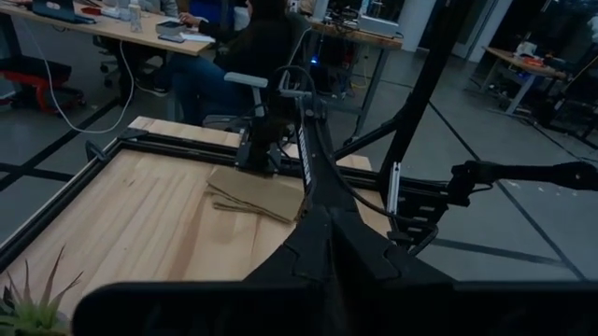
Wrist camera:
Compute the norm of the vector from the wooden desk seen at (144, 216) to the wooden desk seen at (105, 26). 182.7 cm
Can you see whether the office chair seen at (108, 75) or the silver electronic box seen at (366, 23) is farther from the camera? The office chair
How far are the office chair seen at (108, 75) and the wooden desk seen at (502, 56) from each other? 596.1 cm
